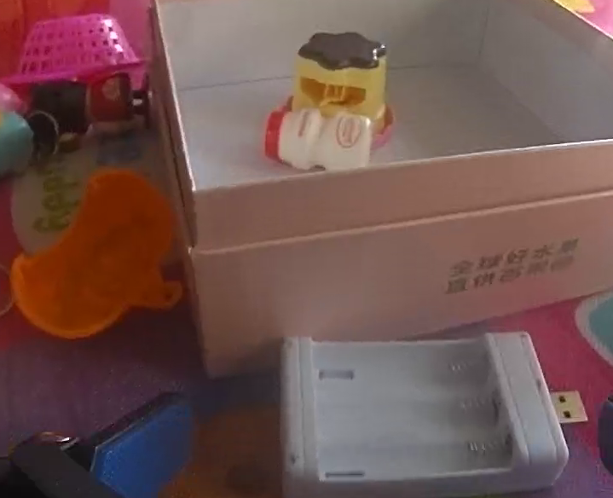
Q1. Need to know the nearer one: the spot at (323, 60) or the spot at (215, 283).
A1. spot at (215, 283)

Q2. For the spot at (187, 66) and the spot at (207, 196), which is farther from the camera?
A2. spot at (187, 66)

Q3. As seen in the photo, which lies farther from the camera: the spot at (189, 252) or the spot at (115, 473)?
A3. spot at (189, 252)

Q4. Camera-to-spot at (259, 103) range? (Unit: centimetres) Leave out the unit.
A4. 32.3

Q5. How far would I have to move to get from the spot at (115, 473) to the spot at (215, 283) in a straight line? (Unit: centimetres) Leave out the unit.
A5. 7.2

